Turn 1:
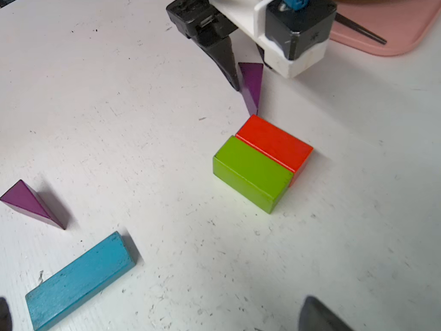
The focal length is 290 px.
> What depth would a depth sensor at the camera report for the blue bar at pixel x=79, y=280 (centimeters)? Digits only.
22.3
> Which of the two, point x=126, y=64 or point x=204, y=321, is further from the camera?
point x=126, y=64
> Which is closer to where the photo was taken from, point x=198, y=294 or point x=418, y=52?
point x=198, y=294
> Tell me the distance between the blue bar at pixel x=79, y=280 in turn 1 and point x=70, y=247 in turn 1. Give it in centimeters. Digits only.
3.9
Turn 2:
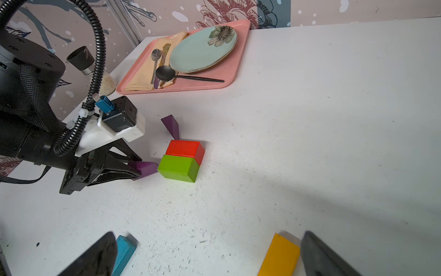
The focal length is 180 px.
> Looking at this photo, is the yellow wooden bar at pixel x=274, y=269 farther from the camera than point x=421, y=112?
No.
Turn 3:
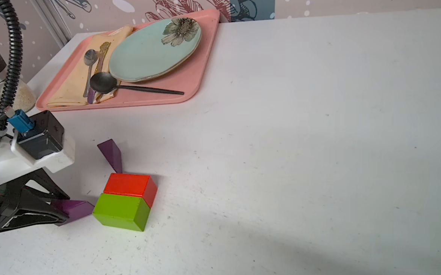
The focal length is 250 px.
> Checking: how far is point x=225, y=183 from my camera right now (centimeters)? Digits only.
31.2
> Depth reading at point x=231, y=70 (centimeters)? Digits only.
45.5
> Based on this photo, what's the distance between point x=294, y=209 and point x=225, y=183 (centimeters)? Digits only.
7.9
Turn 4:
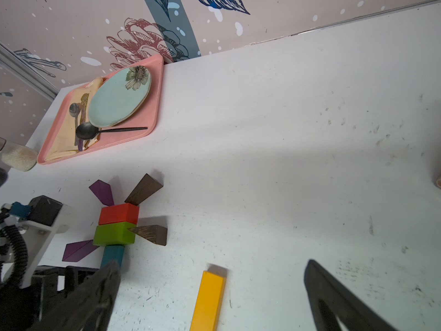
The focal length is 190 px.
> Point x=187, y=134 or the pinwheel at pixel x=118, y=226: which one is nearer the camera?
pinwheel at pixel x=118, y=226
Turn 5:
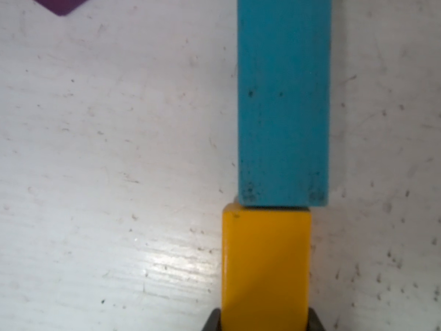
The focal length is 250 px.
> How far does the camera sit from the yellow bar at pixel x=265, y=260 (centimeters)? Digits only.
7.9
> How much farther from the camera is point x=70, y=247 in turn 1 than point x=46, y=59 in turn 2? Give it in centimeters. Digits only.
6.0
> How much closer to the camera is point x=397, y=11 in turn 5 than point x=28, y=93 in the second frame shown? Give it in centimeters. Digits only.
9.5
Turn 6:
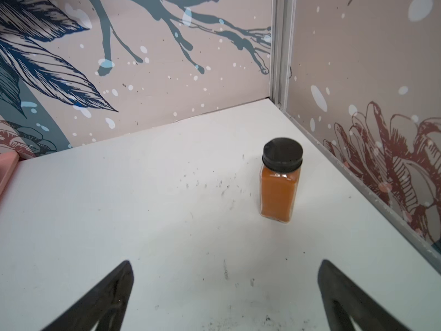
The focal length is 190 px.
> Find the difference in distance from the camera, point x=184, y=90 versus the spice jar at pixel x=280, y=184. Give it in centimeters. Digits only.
27.9
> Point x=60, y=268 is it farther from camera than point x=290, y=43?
No.
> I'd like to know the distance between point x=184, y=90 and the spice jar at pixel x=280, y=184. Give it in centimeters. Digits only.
37.9
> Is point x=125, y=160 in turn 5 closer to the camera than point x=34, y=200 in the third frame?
Yes.
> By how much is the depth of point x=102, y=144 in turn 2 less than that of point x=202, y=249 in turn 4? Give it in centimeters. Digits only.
4.4
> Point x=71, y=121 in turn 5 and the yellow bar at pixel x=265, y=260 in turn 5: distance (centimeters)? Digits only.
9.2
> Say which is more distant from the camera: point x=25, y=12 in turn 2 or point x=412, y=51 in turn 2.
point x=25, y=12 in turn 2
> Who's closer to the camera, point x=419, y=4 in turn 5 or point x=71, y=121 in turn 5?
point x=419, y=4 in turn 5
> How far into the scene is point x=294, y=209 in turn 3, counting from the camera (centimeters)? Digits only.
28.1
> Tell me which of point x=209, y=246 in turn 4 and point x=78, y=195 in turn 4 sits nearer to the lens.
point x=209, y=246 in turn 4
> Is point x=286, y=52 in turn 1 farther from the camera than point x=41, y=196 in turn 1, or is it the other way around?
point x=41, y=196 in turn 1
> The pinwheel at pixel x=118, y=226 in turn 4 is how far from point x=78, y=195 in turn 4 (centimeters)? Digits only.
18.3
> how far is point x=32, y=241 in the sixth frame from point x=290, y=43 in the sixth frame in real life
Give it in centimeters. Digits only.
60.9
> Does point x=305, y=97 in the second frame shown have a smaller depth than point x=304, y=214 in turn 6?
No.
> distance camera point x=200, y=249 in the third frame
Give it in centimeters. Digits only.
26.3
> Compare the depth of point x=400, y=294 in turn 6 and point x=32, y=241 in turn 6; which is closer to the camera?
point x=400, y=294 in turn 6
